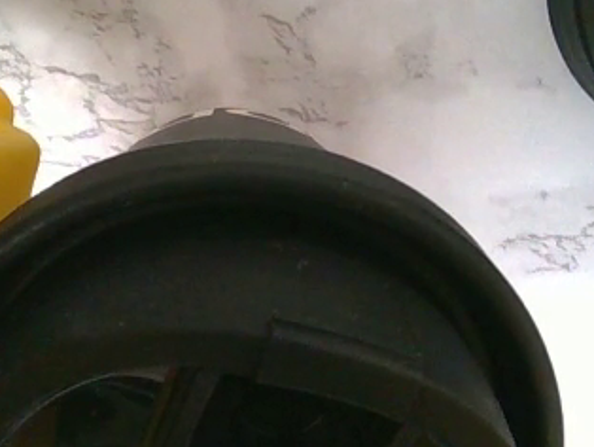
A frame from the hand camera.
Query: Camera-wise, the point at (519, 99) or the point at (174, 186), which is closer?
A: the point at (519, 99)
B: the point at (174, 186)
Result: B
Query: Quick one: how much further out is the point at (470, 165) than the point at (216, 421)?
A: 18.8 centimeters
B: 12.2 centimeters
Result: B
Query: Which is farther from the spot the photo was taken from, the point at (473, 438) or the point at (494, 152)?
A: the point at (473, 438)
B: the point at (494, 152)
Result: B
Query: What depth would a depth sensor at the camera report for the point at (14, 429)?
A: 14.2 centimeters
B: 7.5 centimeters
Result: B
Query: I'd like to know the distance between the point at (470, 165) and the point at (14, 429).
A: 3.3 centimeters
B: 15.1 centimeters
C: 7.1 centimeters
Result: B
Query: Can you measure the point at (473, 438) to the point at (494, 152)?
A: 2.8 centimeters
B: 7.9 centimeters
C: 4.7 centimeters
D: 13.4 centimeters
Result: D
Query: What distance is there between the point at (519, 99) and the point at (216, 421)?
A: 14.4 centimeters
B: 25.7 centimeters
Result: A
